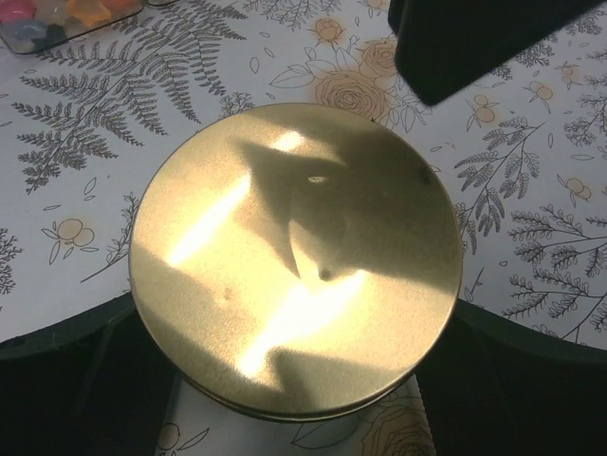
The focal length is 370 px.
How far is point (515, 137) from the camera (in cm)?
20.5
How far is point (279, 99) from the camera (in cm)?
20.0
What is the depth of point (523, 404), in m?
0.07
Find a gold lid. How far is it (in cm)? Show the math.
Location: (296, 258)
Edges: (176, 366), (416, 153)
Size in the image = √((416 - 176)² + (366 - 153)²) = 321 px
True size ≈ 7.9 cm
Distance = focal length × true size / size in the image = 370 × 7.9 / 321 = 9.1 cm
